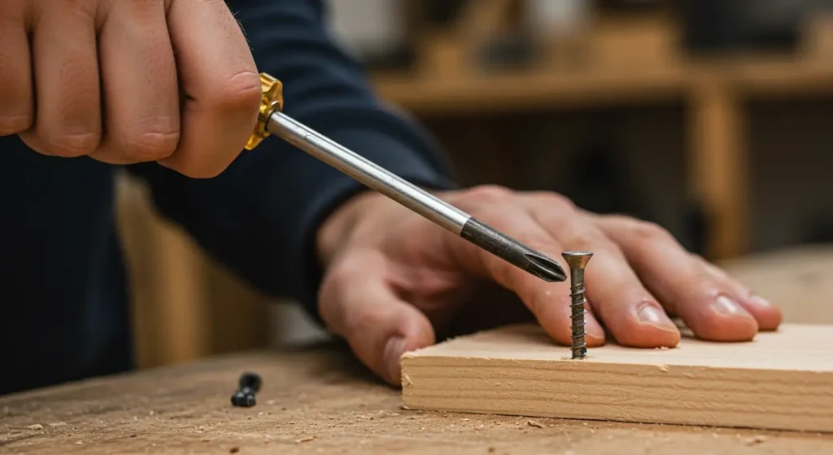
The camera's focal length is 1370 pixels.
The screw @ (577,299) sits 40.9 centimetres from the camera.
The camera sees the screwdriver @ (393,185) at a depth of 41.6 centimetres.
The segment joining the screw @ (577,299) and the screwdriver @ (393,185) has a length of 6.5 centimetres.
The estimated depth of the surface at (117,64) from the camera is 38.7 centimetres.
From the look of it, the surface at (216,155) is 40.9 centimetres from the camera.
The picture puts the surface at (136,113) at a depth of 39.0 centimetres.
